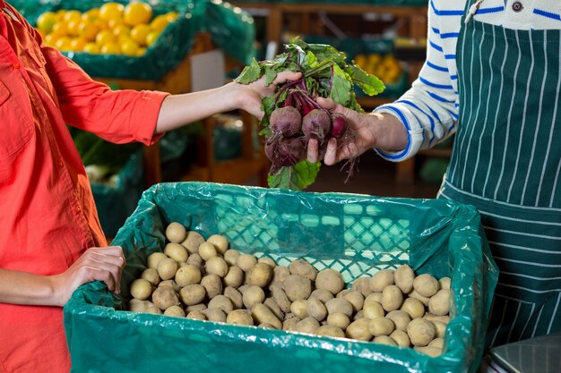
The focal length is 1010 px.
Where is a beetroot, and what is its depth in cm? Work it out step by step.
Location: (316, 125)
Endpoints: (318, 109), (319, 144)
Span in pixels = √((319 - 318)² + (144 - 109)²) = 35 px
True span ≈ 5.1 cm
Depth = focal length × true span / span in pixels = 1010 × 5.1 / 35 = 147.2 cm
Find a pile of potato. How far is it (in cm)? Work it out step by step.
Location: (290, 294)
Endpoints: (142, 273), (449, 318)
Span in pixels = √((449 - 142)² + (318 - 273)²) = 310 px
True span ≈ 43.7 cm
Depth = focal length × true span / span in pixels = 1010 × 43.7 / 310 = 142.4 cm
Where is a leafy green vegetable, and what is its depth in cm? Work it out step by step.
Location: (304, 92)
Endpoints: (271, 187), (327, 46)
Span in pixels = √((327 - 271)² + (187 - 46)²) = 152 px
True span ≈ 23.7 cm
Depth = focal length × true span / span in pixels = 1010 × 23.7 / 152 = 157.5 cm
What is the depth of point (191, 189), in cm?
155.3
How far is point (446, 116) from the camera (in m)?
1.648
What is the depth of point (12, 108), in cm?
138.6
